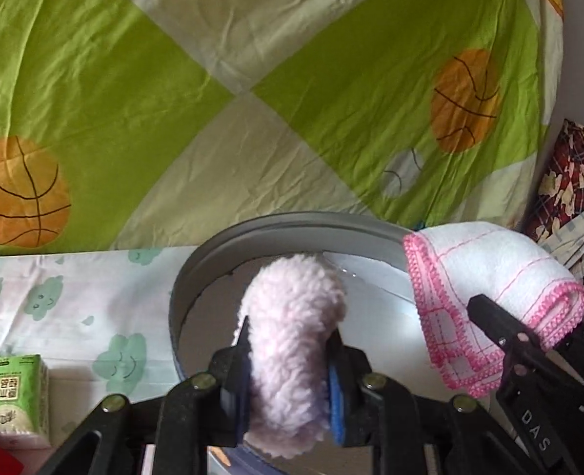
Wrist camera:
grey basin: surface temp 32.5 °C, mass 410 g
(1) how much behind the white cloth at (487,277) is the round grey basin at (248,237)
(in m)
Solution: ~0.128 m
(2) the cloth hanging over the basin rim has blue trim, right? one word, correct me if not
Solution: Pink
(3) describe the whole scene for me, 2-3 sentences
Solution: A round grey basin sits on a white table cover with green leaf-like prints, with a fluffy pale cloth between the gripper fingers and another cloth draped over the basin's right rim. A green box and part of something red are at the left edge. Behind it all is a green and pale fabric printed with basketballs.
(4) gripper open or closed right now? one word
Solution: Open
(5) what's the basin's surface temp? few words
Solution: 32.5 °C
